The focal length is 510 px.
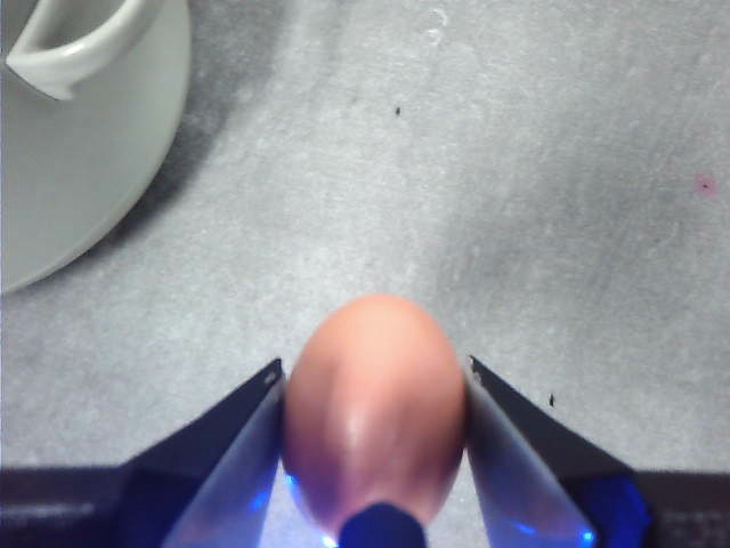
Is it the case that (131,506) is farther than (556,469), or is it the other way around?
(556,469)

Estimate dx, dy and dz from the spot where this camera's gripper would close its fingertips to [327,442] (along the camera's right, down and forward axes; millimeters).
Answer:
(-8, 6, -39)

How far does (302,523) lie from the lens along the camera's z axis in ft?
0.80

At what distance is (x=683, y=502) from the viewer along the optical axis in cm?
5.5

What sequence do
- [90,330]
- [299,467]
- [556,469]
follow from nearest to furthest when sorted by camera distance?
[556,469] → [299,467] → [90,330]

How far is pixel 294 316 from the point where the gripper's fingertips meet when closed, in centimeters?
13.4

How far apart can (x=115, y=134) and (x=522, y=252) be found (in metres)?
0.19

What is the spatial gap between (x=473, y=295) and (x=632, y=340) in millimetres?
79

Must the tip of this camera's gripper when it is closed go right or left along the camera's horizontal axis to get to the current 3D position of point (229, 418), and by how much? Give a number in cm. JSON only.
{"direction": "left", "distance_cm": 2.7}

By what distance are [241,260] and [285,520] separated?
12.8 centimetres

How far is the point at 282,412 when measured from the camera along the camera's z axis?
11.4cm

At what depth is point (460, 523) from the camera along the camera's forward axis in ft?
0.79

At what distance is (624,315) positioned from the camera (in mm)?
253

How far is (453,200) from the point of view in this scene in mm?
266

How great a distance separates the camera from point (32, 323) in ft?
0.88

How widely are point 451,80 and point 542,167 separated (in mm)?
67

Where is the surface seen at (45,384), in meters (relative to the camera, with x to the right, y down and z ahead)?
(-0.168, 0.057, 0.264)

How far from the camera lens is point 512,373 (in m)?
0.25

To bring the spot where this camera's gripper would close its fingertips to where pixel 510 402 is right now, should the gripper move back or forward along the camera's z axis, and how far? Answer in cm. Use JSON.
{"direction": "back", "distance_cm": 2.8}

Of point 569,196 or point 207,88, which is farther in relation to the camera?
point 207,88

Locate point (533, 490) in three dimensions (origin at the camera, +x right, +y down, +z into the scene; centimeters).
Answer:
(2.6, 3.6, 8.5)

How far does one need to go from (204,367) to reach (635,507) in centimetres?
23.4

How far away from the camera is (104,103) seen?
19.5 centimetres

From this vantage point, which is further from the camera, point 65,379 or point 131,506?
point 65,379

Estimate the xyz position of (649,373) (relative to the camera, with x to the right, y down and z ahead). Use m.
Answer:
(0.132, 0.049, 0.248)

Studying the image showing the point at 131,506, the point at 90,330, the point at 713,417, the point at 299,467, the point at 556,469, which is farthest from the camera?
the point at 90,330

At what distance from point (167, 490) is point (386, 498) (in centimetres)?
3.9
